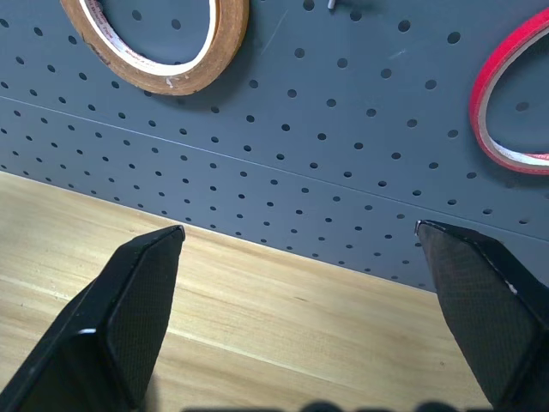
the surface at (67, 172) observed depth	0.313 m
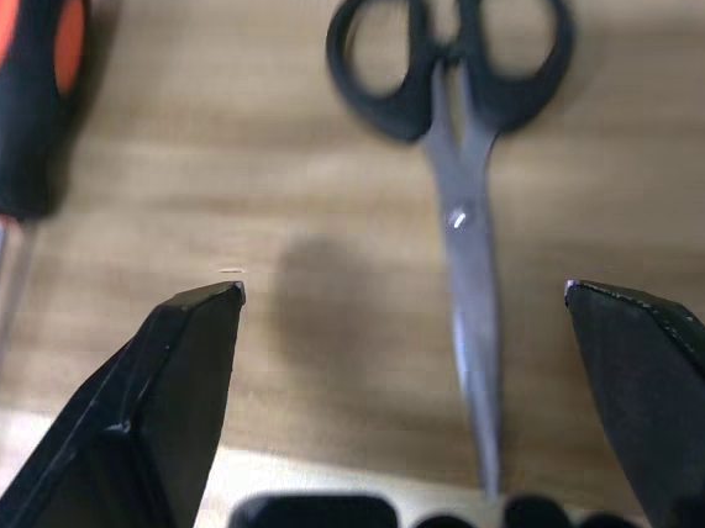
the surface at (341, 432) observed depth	0.111 m
